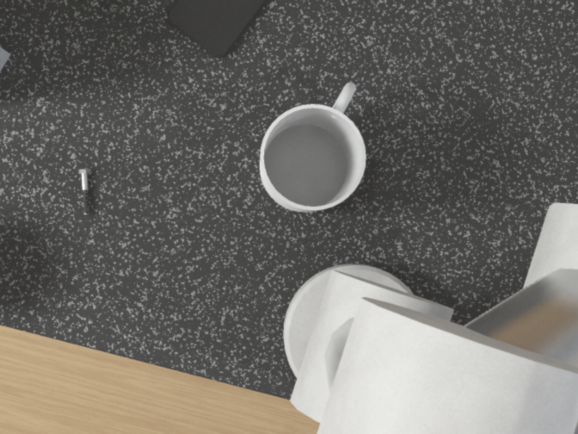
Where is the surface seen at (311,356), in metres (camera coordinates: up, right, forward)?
(-0.111, 0.018, 0.617)

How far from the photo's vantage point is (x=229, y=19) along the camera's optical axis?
75.5 cm

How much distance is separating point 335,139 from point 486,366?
1.593 feet

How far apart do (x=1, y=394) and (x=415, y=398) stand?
132.3 centimetres

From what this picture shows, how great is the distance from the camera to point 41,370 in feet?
4.78

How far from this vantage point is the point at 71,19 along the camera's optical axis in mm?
757

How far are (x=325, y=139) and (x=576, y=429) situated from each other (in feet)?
1.46

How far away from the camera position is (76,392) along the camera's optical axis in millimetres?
1459

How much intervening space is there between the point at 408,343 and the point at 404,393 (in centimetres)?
2.0

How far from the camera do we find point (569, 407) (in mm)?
312

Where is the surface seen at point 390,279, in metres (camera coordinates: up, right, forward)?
(-0.059, 0.097, 0.732)

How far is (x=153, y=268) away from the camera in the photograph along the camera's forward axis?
0.76 m

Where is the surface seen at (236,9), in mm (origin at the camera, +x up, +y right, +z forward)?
(204, -52, 755)

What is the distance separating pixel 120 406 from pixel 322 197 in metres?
0.87

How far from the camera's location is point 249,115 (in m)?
0.76

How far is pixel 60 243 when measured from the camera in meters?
0.76

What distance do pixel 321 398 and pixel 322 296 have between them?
0.492ft

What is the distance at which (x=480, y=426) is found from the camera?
297mm
